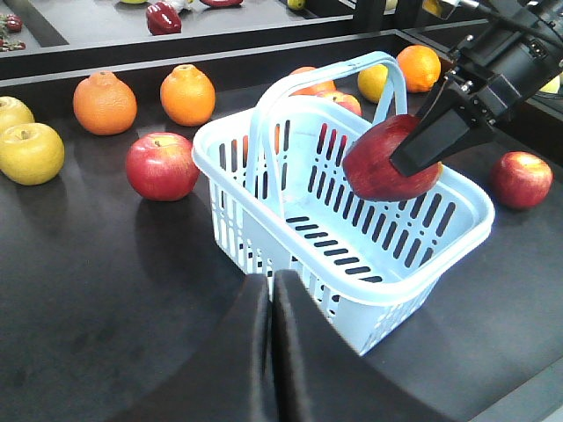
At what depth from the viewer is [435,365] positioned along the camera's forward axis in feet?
1.433

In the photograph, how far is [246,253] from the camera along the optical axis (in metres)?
0.462

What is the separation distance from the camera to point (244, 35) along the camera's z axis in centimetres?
93.0

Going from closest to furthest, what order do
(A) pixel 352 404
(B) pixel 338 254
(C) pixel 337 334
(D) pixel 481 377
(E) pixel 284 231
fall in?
(A) pixel 352 404
(C) pixel 337 334
(E) pixel 284 231
(D) pixel 481 377
(B) pixel 338 254

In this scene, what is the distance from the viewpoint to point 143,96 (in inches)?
30.73

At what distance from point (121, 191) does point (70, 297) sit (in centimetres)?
18.0

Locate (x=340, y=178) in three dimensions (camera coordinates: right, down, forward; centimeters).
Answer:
(8.8, -2.3, 54.2)

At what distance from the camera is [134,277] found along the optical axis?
492 mm

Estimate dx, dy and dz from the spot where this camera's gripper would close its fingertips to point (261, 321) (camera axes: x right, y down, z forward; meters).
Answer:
(-0.002, -0.005, -0.032)

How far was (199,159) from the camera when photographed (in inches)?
17.01

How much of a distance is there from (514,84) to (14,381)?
1.544ft

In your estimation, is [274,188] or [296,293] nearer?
[296,293]

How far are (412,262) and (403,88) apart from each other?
198mm

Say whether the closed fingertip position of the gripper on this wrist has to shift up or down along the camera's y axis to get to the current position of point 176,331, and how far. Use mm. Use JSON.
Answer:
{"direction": "down", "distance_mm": 107}

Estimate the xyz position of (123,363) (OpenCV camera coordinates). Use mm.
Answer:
(-138, 157, 413)

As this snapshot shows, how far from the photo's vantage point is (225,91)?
860mm

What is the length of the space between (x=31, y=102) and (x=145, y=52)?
0.242 metres

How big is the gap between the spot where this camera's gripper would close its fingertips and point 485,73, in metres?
0.264

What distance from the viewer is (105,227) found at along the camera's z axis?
547 millimetres

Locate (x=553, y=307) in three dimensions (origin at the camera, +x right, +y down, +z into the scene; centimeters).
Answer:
(32.7, 12.6, 50.3)

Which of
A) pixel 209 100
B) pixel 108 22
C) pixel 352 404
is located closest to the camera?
pixel 352 404

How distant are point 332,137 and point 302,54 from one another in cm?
41.1

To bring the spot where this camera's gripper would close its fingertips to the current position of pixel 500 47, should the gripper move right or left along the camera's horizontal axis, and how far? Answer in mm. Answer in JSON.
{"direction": "right", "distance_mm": 163}

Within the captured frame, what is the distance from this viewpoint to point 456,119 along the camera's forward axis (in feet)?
1.018

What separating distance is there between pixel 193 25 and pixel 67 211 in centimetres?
72.1

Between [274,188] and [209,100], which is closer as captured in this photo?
[274,188]

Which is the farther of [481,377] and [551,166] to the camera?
[551,166]
